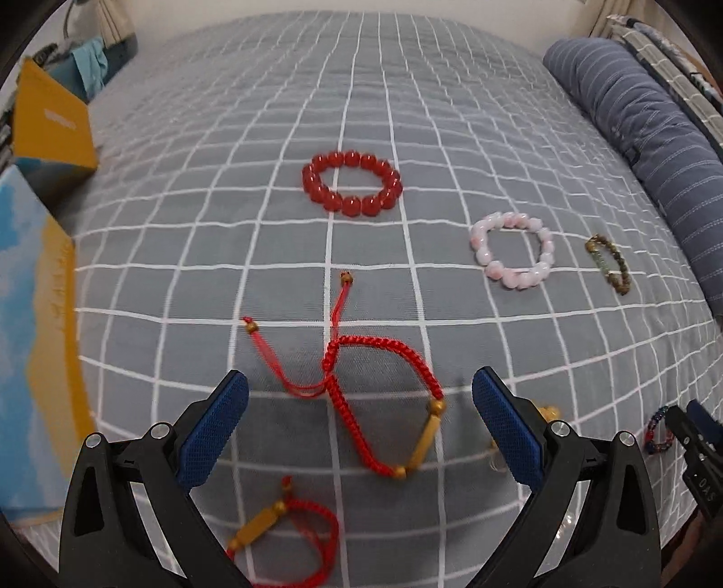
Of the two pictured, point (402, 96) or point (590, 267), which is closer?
point (590, 267)

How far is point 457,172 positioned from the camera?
0.218 m

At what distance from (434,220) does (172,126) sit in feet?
1.160

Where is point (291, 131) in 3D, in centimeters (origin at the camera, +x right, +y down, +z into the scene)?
(-6.8, -16.5, 23.5)

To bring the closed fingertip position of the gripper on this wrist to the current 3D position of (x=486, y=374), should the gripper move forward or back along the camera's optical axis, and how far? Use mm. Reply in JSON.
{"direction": "back", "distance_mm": 26}

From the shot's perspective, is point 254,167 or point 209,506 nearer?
point 209,506

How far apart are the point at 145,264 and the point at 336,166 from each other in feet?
0.543

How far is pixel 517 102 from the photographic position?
1.177ft

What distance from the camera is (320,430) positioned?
11.8 cm

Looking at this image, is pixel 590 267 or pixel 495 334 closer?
pixel 495 334

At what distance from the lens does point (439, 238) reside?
0.580 ft

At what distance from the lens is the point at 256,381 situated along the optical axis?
0.414 ft

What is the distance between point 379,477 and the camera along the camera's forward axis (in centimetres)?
11.0

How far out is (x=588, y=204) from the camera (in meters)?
0.228

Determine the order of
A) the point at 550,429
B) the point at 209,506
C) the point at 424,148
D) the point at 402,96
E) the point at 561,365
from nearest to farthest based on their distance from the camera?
1. the point at 550,429
2. the point at 209,506
3. the point at 561,365
4. the point at 424,148
5. the point at 402,96

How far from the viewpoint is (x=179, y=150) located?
0.220 metres

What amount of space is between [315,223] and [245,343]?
89 mm

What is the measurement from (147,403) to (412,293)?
6.53 inches

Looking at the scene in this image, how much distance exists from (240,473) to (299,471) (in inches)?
1.19

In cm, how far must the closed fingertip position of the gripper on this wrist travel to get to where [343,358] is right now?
1.0

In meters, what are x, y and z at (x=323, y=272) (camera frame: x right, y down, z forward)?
(-0.021, -0.014, 0.158)

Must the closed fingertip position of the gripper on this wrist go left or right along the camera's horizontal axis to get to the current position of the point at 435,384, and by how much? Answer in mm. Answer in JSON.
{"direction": "right", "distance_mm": 37}

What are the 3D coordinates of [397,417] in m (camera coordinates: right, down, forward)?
(0.018, 0.057, 0.122)

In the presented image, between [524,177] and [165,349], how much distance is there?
33.6cm

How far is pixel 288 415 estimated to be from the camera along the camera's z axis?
12.0cm

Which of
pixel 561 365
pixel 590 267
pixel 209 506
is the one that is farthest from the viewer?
pixel 590 267

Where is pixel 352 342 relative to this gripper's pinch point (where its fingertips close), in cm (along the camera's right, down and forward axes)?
(-0.3, -1.2, 0.6)
